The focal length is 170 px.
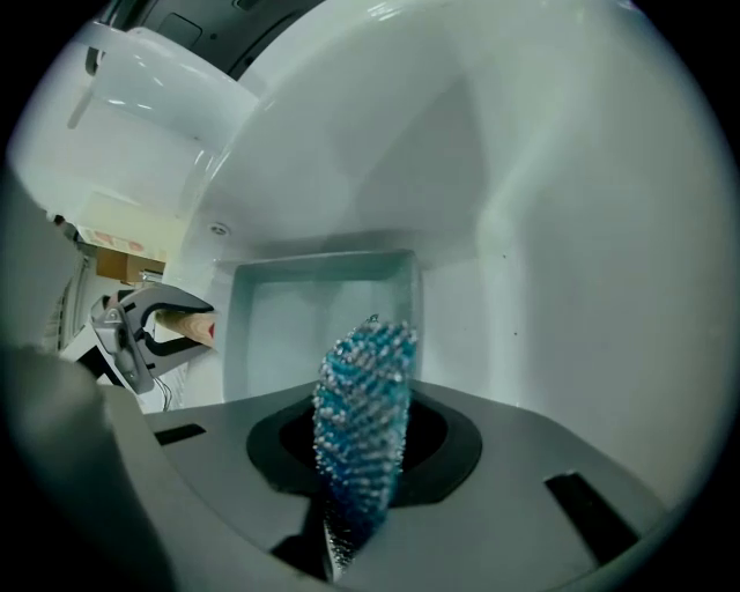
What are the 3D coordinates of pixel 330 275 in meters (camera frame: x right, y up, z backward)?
(-0.040, 0.018, -0.172)

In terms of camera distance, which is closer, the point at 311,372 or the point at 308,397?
the point at 308,397

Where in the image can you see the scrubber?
(361, 405)

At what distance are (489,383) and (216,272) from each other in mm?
362

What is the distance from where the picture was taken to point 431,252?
13.4cm

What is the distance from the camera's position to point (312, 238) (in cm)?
15.8

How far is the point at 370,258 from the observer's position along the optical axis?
0.140m

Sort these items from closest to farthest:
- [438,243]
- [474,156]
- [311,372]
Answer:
1. [474,156]
2. [438,243]
3. [311,372]

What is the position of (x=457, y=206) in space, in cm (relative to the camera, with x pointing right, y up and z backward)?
(5.9, 5.9, -10.4)

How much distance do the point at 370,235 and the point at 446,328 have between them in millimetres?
98

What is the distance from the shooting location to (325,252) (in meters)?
0.176

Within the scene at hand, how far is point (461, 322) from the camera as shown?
0.393 ft

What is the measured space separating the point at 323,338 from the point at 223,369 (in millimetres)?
119

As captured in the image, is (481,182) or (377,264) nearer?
(481,182)

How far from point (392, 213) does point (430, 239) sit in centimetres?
3.7

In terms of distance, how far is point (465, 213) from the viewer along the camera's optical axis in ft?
0.351

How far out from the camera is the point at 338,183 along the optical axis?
10.1 centimetres

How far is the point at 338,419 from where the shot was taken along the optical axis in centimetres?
6.0
